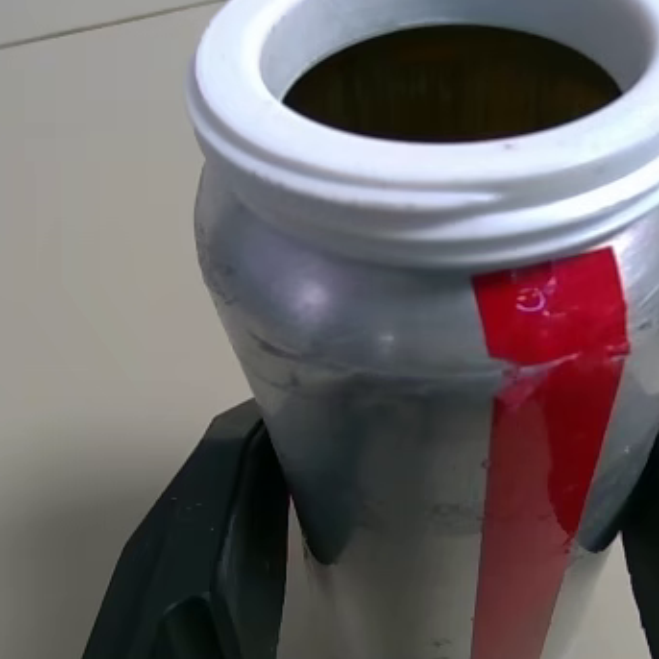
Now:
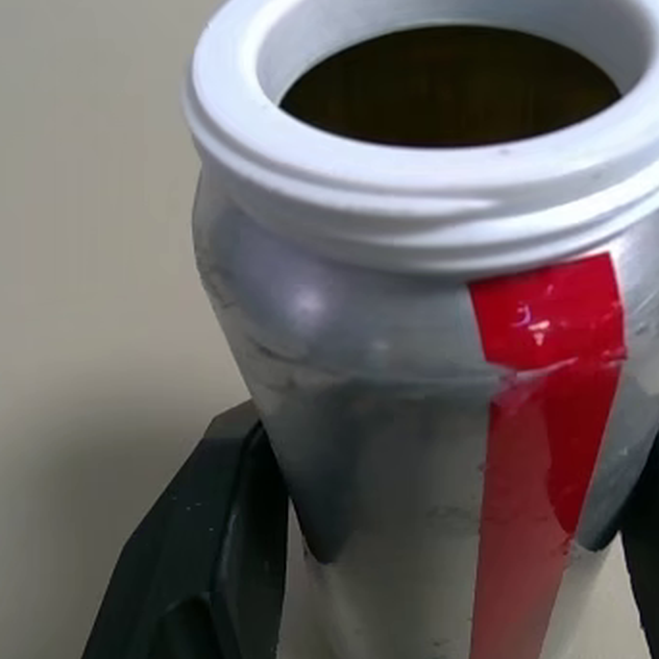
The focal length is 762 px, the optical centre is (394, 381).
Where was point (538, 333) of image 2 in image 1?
moved
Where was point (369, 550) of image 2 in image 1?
on the gripper
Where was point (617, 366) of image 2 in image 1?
on the gripper
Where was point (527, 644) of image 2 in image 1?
on the gripper
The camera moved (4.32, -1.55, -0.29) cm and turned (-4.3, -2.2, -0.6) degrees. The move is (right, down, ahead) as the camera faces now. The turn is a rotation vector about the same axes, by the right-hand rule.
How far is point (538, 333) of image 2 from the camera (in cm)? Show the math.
In image 1: it moved, so can't triangulate
Depth ≈ 6.1 cm
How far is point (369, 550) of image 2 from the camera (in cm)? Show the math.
In image 1: it moves with the camera, so can't triangulate
Depth ≈ 8.9 cm
